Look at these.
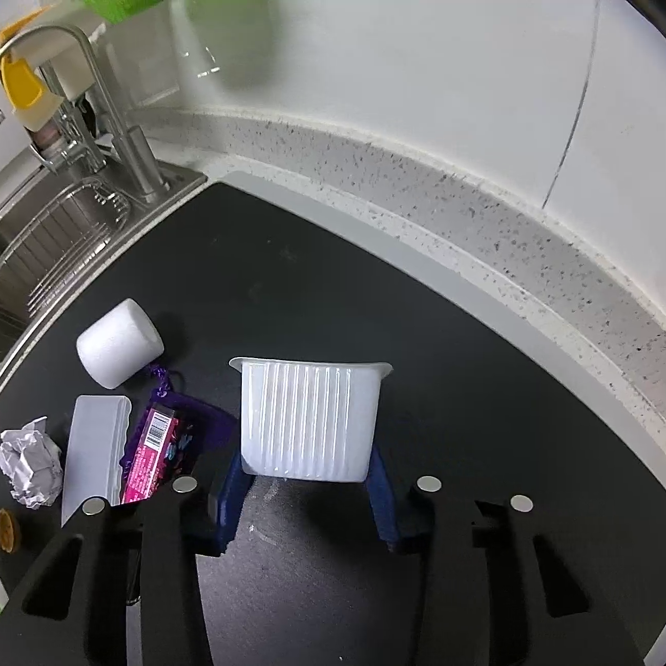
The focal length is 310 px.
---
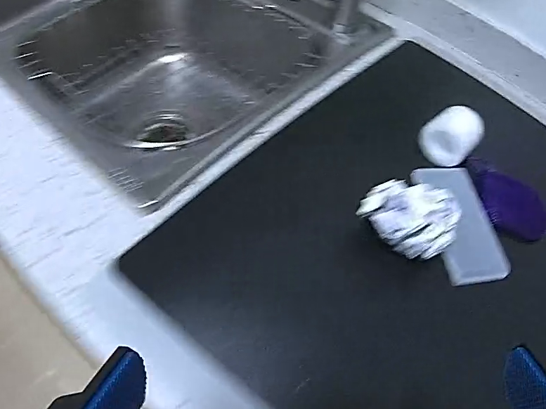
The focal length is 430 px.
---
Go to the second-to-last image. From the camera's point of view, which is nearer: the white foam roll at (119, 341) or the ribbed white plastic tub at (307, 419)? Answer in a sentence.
That would be the ribbed white plastic tub.
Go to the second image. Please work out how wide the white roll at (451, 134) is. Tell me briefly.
0.046 metres or so.
